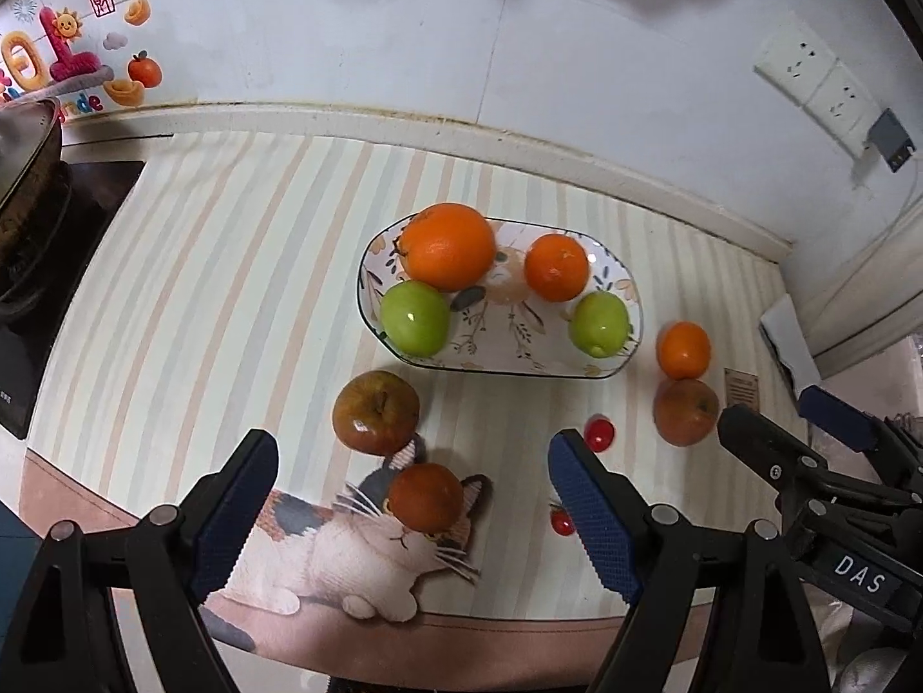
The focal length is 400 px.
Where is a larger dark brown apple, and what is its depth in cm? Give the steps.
Position in the image: (377, 405)
Edges: (336, 399), (416, 426)
Size in the image = √((416 - 336)² + (426 - 399)²) = 84 px
Real size ≈ 6.0 cm
Distance = focal length · real size / size in the image = 400 · 6.0 / 84 = 28.6 cm
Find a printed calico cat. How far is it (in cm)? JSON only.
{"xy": [352, 557], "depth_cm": 27.8}
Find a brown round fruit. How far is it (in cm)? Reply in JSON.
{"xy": [424, 499], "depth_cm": 25.4}
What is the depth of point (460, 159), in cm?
45.0
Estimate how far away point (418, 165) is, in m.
0.44
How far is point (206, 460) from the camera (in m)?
0.30
